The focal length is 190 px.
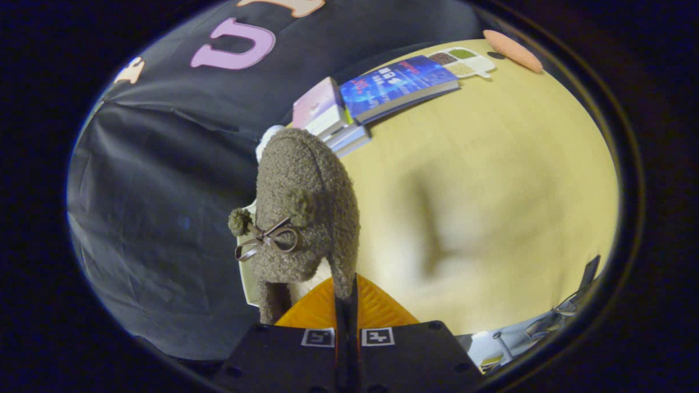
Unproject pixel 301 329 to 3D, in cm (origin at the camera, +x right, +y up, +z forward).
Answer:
(-2.2, -6.7, 6.2)

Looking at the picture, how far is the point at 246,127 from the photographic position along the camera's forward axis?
0.838 metres

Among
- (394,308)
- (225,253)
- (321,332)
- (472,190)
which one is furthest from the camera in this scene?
(225,253)

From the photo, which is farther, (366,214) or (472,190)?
(366,214)

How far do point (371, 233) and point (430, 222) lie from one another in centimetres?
11.9

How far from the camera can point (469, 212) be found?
259 mm

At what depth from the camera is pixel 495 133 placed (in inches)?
9.78

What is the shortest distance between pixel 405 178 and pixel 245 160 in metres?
0.871

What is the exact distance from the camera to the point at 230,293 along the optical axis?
23.69 inches

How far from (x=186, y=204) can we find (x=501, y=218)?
1008mm

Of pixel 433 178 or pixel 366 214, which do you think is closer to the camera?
pixel 433 178

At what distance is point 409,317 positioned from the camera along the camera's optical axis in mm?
76

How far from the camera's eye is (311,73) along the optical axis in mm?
605

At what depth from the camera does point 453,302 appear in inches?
8.90

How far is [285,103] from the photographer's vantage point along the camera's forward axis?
0.749 m

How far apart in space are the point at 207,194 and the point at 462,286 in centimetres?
95.5

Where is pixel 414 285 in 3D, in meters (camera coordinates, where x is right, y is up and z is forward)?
(0.113, -0.174, 0.278)

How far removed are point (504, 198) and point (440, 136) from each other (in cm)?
17.9

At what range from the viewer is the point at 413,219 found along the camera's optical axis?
317mm

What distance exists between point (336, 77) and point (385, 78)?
0.399 metres

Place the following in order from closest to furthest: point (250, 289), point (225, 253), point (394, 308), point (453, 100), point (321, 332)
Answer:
point (321, 332)
point (394, 308)
point (453, 100)
point (250, 289)
point (225, 253)

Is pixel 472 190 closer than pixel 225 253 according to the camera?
Yes

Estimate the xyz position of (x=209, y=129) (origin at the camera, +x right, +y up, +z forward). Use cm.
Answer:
(-72.5, 41.4, 72.0)
